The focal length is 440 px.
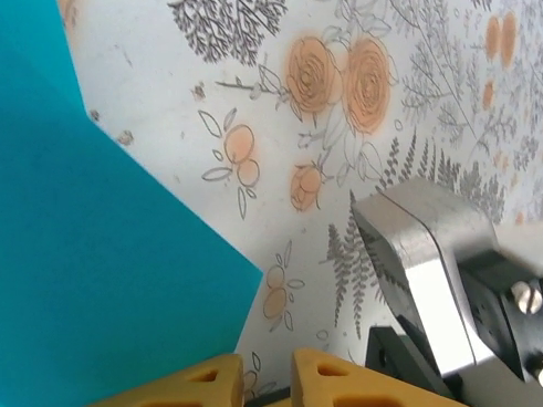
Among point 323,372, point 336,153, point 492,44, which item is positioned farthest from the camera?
point 492,44

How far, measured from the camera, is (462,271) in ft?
0.314

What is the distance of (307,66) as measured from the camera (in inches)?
6.07

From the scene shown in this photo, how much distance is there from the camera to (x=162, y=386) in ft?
0.242

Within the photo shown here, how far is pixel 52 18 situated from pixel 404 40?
167 millimetres

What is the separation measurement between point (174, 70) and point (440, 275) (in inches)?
3.22

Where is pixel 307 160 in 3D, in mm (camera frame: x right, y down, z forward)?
(13, -16, 162)

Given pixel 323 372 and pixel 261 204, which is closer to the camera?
pixel 323 372

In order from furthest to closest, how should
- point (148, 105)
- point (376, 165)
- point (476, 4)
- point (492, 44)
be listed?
point (492, 44) → point (476, 4) → point (376, 165) → point (148, 105)

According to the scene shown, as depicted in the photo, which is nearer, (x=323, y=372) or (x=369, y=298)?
(x=323, y=372)

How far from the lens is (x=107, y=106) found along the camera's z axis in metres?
0.100

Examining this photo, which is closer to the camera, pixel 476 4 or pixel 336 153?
pixel 336 153

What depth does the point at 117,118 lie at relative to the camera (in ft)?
0.335

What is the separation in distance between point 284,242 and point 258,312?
0.087 feet

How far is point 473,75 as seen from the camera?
11.34 inches

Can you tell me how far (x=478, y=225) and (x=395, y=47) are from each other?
130 mm

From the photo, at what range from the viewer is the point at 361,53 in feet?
0.588

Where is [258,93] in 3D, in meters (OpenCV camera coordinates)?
(-0.004, -0.034, 0.137)

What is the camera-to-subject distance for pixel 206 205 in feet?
0.417

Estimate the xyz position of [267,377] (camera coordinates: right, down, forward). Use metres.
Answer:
(-0.002, 0.065, 0.162)

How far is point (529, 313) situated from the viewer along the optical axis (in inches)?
3.59

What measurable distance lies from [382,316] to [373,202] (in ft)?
0.421
